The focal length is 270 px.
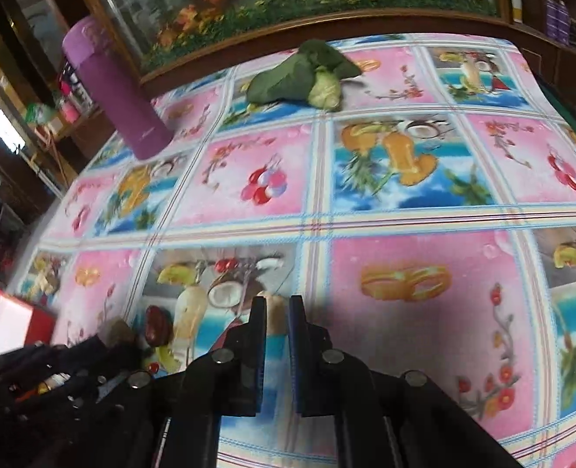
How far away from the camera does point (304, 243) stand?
175 mm

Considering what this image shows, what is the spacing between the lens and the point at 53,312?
0.21 meters

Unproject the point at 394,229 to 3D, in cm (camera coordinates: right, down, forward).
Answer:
(6.8, -0.3, 16.3)

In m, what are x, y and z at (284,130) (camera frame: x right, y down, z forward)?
(-0.003, -0.108, 0.268)

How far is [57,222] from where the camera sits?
1.034 feet

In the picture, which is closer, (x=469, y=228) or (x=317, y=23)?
(x=469, y=228)

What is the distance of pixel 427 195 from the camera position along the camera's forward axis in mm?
172

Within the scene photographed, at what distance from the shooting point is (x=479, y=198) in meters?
0.16

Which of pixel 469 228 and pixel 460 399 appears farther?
pixel 469 228

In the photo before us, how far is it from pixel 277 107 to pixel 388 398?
1.053 ft

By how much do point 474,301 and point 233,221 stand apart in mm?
177

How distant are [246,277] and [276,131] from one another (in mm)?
169

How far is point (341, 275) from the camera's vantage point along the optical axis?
0.508 feet

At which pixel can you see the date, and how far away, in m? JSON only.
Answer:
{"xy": [157, 325], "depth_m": 0.152}

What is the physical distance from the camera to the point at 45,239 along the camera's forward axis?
298 millimetres

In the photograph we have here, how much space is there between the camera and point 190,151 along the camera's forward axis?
0.30 m

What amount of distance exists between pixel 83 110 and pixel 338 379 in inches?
75.00

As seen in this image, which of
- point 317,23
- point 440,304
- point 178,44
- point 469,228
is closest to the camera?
point 440,304
